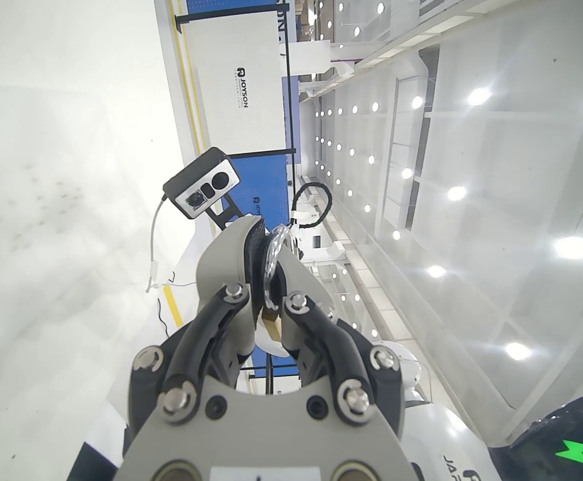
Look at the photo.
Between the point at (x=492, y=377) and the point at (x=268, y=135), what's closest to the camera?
the point at (x=268, y=135)

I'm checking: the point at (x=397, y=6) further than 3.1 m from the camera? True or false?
true

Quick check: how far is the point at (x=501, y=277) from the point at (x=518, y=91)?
4.19 m

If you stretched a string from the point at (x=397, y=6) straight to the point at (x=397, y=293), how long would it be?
9.45 m

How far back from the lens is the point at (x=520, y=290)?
5.49 m

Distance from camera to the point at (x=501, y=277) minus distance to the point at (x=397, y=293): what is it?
-3.05 m

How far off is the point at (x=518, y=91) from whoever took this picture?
4.94 m

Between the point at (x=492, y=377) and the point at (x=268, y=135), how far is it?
8.16 m

